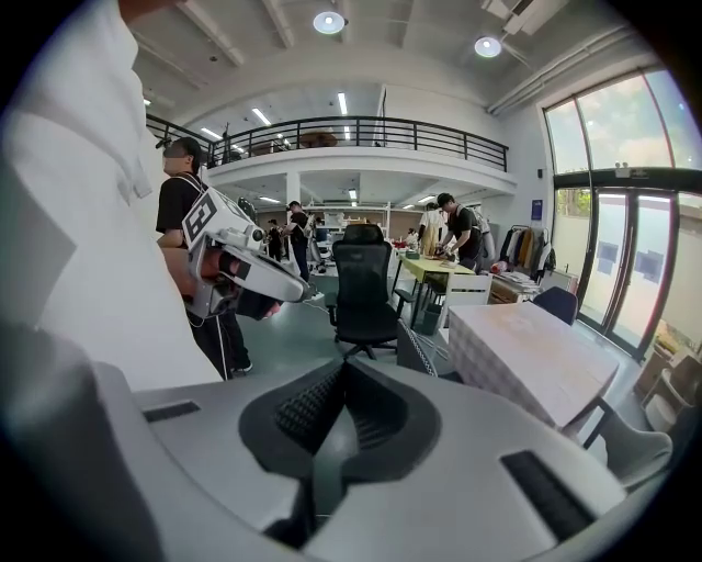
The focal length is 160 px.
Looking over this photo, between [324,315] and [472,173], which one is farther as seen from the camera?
[472,173]

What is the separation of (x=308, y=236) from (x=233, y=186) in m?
3.561

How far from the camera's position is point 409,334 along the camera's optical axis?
0.466m

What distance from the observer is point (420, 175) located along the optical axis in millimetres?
3108

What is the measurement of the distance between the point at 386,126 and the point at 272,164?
2.646 meters

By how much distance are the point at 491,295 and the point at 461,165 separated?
9.367ft

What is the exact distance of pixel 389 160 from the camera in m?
2.950

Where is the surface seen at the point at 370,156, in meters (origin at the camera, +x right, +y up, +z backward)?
(0.429, 2.426, -2.869)

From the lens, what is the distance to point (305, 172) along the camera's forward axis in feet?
10.594

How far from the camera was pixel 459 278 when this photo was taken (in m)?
1.035

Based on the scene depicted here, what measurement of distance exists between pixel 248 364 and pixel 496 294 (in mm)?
3964

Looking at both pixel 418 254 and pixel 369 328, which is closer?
pixel 369 328

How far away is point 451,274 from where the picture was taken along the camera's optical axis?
1.036 meters

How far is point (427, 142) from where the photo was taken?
290.9 centimetres

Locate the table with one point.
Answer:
(528, 357)

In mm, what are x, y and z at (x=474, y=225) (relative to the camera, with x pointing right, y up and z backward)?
(1680, 703, -1860)

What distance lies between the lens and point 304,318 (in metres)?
2.083

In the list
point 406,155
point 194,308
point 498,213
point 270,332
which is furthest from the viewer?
point 498,213
